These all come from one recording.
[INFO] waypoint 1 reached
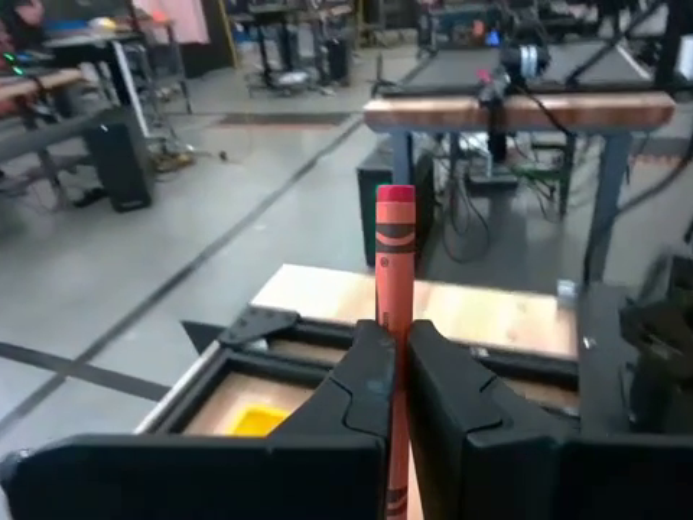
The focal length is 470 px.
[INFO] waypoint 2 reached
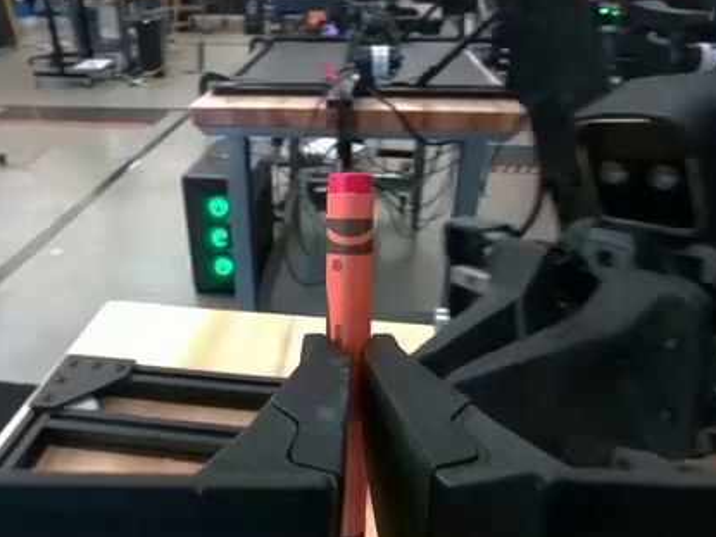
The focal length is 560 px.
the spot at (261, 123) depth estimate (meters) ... 1.27
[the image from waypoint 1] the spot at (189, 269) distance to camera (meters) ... 2.35
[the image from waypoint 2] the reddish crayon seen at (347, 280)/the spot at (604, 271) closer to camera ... reddish crayon seen at (347, 280)
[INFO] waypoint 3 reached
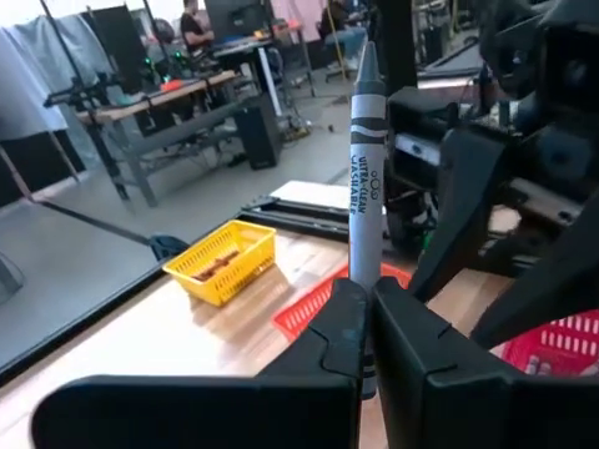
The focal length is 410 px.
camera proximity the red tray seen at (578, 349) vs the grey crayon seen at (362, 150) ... grey crayon
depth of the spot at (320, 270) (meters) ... 0.63
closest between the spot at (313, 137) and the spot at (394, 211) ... spot at (394, 211)
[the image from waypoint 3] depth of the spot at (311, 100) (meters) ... 5.51
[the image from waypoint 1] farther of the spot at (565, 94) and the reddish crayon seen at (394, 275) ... spot at (565, 94)
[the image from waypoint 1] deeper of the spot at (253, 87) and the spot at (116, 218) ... spot at (253, 87)
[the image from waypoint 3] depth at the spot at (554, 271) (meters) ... 0.14
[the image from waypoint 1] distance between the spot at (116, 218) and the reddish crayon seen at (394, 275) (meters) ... 3.27
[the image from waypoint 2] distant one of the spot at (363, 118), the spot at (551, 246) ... spot at (363, 118)
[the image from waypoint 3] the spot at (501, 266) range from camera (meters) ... 0.50
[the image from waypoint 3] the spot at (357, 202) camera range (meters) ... 0.10
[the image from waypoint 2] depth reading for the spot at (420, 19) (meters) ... 2.25
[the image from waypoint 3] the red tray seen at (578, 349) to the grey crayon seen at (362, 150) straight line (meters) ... 0.39
